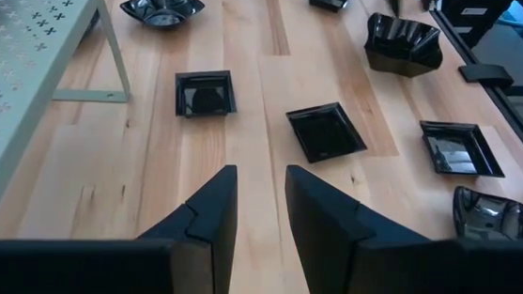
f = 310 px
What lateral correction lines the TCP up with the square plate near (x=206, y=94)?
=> That's 4.4 cm left.
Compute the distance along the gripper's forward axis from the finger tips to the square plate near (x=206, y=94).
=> The square plate near (x=206, y=94): 23.1 cm.
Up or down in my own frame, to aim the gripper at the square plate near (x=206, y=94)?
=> Shift down.
